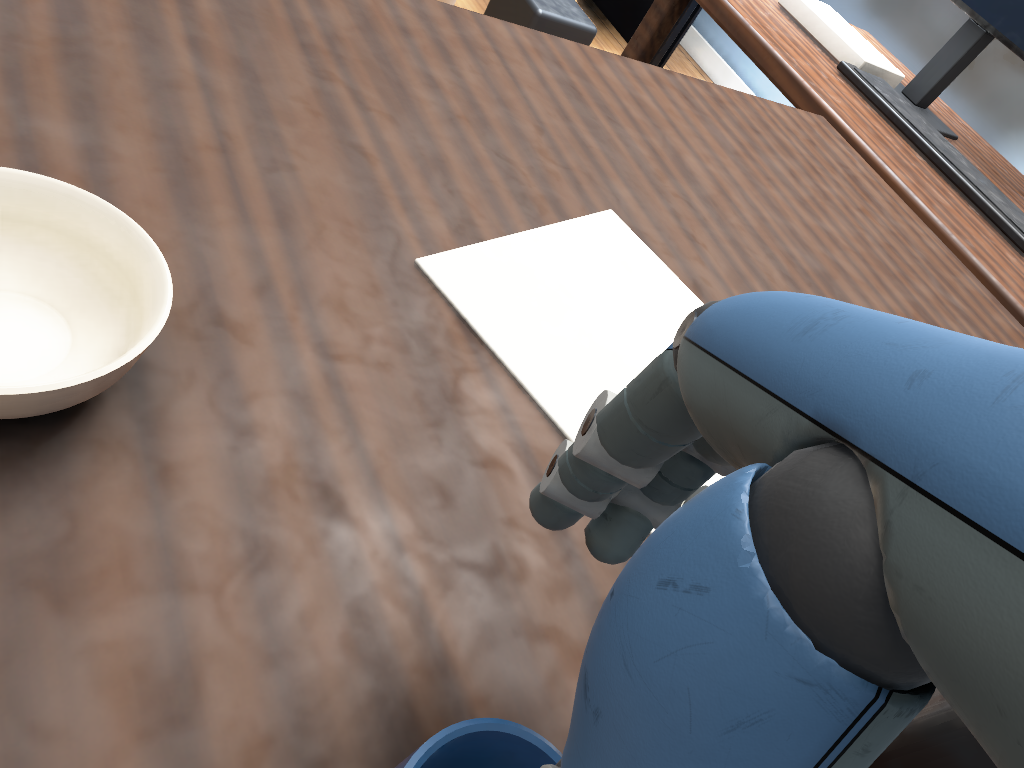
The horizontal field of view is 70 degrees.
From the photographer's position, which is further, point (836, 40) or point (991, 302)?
point (836, 40)

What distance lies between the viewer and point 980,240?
1376 mm

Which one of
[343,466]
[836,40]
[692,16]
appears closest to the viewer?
[343,466]

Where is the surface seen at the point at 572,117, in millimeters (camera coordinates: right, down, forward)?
(66, -290, 796)

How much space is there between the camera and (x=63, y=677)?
268mm

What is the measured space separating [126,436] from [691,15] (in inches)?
135.07

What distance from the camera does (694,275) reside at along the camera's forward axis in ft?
2.296

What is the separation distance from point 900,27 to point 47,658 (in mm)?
3675

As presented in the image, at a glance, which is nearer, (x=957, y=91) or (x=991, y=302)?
(x=991, y=302)

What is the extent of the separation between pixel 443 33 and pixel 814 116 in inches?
31.53

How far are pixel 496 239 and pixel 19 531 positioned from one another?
37.7 cm

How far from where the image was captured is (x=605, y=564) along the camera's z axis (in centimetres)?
42.4

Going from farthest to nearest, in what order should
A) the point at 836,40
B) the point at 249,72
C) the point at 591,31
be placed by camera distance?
the point at 591,31, the point at 836,40, the point at 249,72

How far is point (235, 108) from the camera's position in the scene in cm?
52.7

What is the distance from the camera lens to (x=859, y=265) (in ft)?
3.046

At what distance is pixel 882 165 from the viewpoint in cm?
140.0

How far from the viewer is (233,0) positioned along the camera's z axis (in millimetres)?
617

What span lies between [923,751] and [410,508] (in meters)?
0.289

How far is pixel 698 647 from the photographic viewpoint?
0.112m

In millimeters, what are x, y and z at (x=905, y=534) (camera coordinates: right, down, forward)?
(51, 19, 94)

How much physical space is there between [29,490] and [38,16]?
0.364m

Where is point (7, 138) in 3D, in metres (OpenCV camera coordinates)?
(-0.285, -0.139, 0.412)
